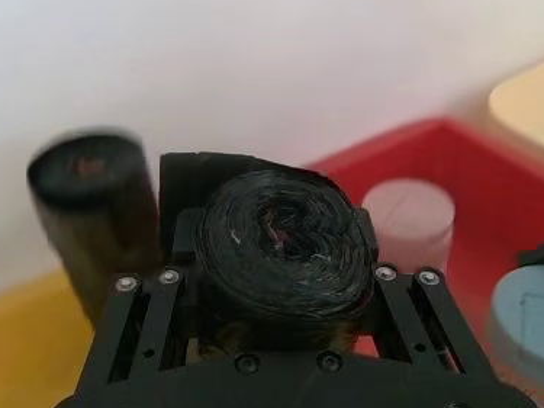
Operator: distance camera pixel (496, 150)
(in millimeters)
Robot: 387 mm
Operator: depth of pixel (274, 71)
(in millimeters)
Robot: 327 mm
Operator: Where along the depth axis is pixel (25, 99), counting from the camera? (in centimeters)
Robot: 25.1 cm
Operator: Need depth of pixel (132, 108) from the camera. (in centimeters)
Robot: 28.4 cm
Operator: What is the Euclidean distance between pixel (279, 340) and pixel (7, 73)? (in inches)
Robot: 7.0 in
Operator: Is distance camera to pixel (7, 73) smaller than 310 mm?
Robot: yes
